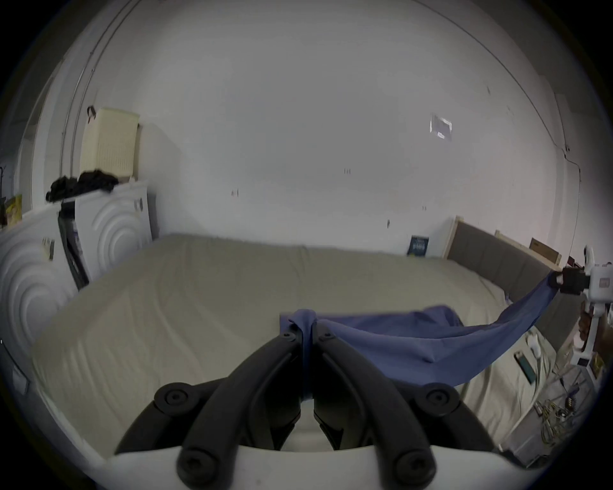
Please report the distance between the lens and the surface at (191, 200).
Roughly 0.990 meters.
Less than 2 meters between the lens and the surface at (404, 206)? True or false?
True.
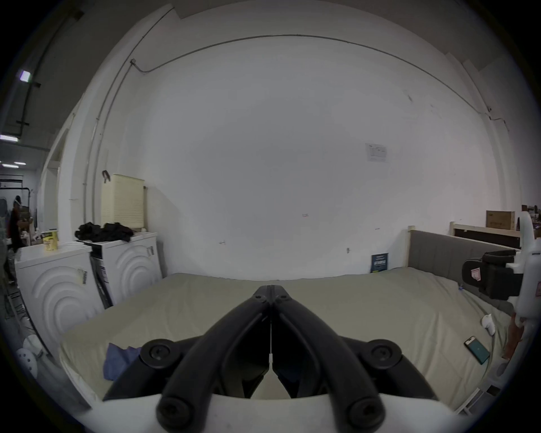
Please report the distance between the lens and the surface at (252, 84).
Roughly 1.155 meters.
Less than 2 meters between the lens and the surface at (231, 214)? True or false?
True.
